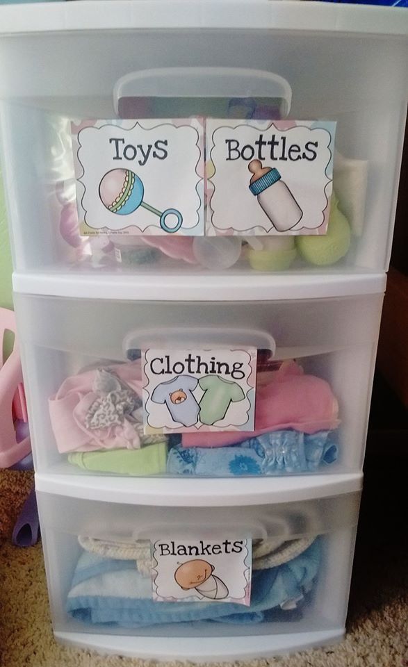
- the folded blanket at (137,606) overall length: 0.269 meters
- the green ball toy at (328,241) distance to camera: 0.879 meters
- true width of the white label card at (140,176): 0.116 meters
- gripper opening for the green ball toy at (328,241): 0.056 meters
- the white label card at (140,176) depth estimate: 0.847 meters
